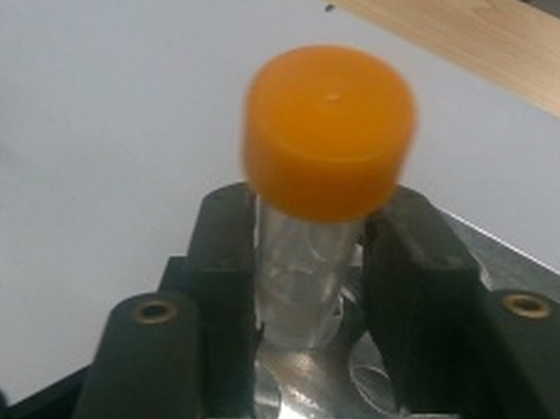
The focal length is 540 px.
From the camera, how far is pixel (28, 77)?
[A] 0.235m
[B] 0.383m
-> [A] 0.235m
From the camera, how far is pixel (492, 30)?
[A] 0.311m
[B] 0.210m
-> [A] 0.311m
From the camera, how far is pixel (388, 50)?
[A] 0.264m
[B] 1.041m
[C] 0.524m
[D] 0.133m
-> [A] 0.264m
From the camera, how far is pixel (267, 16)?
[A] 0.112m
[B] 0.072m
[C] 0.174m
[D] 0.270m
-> [D] 0.270m
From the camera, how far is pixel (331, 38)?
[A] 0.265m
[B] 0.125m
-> [A] 0.265m
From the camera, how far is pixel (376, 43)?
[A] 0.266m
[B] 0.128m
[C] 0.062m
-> [A] 0.266m
